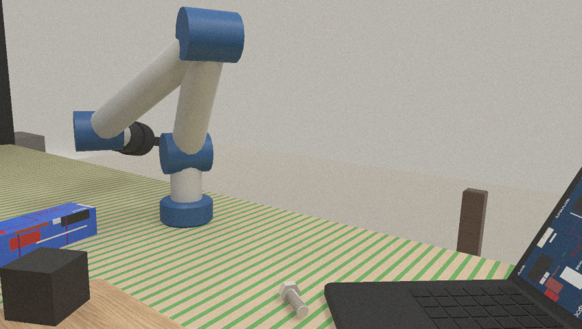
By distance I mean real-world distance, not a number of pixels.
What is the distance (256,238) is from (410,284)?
0.232 metres

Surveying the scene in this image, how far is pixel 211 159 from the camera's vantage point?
0.632 metres

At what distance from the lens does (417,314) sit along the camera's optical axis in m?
0.384

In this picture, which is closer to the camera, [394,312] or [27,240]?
[394,312]

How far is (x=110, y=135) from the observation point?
0.632 m

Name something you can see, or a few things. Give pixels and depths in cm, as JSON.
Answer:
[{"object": "cube", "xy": [44, 286], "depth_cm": 36.3}, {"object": "bolt", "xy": [293, 298], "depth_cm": 40.5}]

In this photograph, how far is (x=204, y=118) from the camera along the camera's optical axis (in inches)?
22.76

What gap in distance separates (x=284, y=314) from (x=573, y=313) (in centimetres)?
25.4

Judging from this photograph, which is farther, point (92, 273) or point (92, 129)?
point (92, 129)

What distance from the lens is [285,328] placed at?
0.380 meters

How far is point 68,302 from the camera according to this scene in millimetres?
384

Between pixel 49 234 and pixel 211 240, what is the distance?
0.646 feet

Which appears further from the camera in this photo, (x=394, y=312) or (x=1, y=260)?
(x=1, y=260)

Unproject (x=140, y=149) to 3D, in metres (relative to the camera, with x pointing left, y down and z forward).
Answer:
(0.272, -0.028, 0.776)

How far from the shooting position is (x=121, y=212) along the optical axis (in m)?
0.692

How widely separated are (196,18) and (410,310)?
374mm

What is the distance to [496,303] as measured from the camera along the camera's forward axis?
1.338 feet

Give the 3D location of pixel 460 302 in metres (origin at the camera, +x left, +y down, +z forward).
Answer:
(-0.159, 0.130, 0.405)
